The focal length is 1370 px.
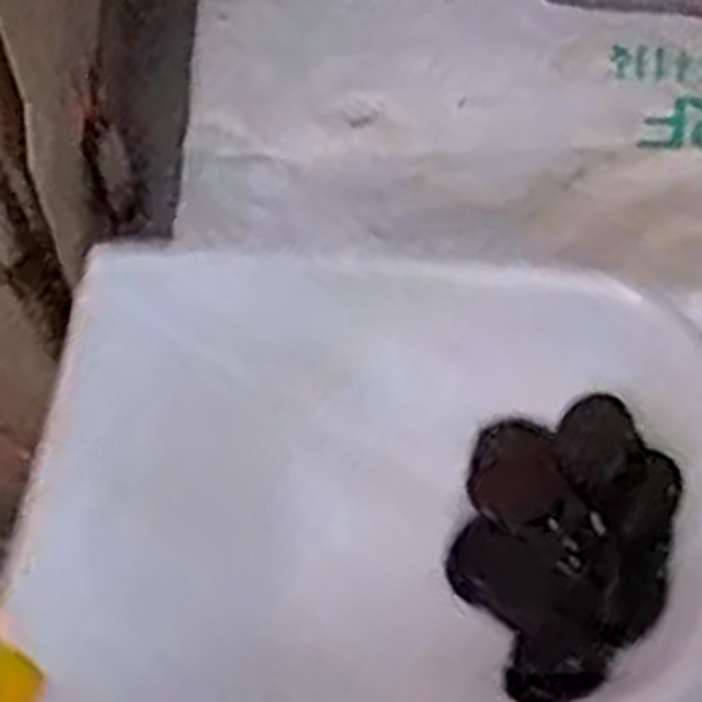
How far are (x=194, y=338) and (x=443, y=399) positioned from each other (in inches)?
3.84

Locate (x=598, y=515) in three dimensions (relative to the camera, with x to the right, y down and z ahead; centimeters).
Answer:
(9.2, 6.1, 51.4)

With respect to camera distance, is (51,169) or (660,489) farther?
(51,169)

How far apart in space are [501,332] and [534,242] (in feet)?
1.46

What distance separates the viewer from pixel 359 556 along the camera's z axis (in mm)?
512

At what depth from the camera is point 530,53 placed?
1.10m

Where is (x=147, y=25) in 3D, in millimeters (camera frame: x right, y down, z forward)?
(-161, -257, 1079)

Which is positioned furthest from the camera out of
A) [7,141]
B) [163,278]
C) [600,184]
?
[600,184]

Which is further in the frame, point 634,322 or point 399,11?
point 399,11

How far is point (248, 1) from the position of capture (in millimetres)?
1087

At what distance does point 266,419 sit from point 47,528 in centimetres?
8.6

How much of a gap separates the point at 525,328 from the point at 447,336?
1.20 inches

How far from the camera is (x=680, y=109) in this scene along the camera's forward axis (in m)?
1.06

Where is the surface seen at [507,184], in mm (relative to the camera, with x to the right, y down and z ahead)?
(117, -125, 1019)

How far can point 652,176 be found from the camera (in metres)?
1.02

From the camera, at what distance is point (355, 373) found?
527 mm

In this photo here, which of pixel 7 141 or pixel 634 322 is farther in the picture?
pixel 7 141

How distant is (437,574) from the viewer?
51.4 cm

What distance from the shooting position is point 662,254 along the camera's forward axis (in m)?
0.98

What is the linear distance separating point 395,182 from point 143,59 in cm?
22.8

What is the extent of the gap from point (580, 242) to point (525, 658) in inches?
20.80

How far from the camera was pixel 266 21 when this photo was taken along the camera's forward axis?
1.08 m

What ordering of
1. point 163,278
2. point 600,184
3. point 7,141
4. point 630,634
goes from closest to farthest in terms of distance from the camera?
point 630,634
point 163,278
point 7,141
point 600,184
